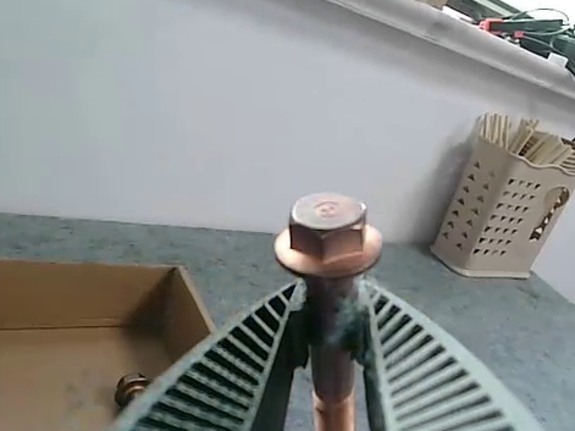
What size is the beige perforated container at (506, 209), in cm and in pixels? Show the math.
True span ≈ 15.4 cm
Edges: (479, 276), (527, 161)
Span in pixels = sqrt((527 - 479)^2 + (276 - 161)^2) = 125 px
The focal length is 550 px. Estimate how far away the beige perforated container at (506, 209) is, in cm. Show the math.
Distance = focal length * true span / span in pixels = 550 * 15.4 / 125 = 67.8 cm
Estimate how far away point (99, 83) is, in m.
0.433
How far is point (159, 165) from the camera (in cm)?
49.0
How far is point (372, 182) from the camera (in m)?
0.625
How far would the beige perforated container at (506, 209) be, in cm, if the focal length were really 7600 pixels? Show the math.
Distance = focal length * true span / span in pixels = 7600 * 15.4 / 125 = 936.3 cm
